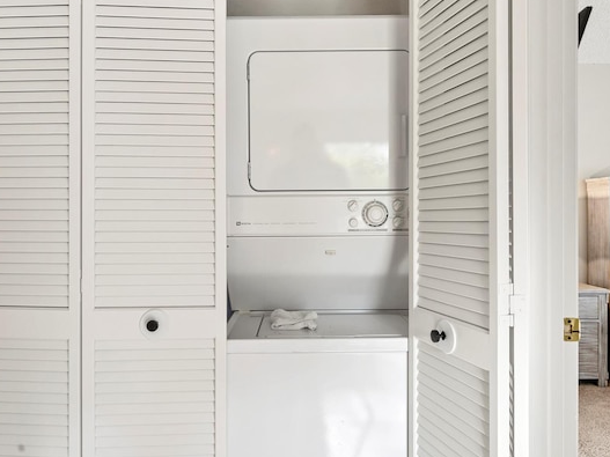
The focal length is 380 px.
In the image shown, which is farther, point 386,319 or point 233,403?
point 386,319

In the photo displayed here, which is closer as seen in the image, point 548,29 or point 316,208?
point 548,29

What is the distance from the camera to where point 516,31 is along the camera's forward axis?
1030 millimetres

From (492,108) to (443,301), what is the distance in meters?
0.60

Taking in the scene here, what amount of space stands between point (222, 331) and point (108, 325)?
1.29 feet

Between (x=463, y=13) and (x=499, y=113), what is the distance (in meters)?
0.36

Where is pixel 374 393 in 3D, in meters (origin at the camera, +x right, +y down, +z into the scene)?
(0.25, 0.59, 1.38)

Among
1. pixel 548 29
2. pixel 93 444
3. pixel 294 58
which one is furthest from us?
pixel 294 58

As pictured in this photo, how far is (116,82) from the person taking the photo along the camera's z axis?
4.33 feet

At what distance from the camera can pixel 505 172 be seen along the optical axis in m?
1.04

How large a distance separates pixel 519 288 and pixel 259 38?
1.34 metres

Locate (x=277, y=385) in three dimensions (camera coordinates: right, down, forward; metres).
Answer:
(-0.10, 0.56, 1.36)

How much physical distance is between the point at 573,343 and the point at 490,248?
1.22ft

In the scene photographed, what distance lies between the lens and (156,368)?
133 cm

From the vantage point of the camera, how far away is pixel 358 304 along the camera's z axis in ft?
5.74

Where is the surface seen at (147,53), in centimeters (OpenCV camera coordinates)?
(-55, -61, 133)

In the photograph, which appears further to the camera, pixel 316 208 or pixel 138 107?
pixel 316 208

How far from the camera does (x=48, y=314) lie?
131 centimetres

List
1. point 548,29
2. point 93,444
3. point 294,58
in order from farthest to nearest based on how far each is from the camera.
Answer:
point 294,58, point 93,444, point 548,29

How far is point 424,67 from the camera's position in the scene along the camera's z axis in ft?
4.39

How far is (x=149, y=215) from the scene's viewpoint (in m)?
1.33

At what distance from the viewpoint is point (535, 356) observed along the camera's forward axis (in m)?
1.13

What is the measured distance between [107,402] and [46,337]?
306mm
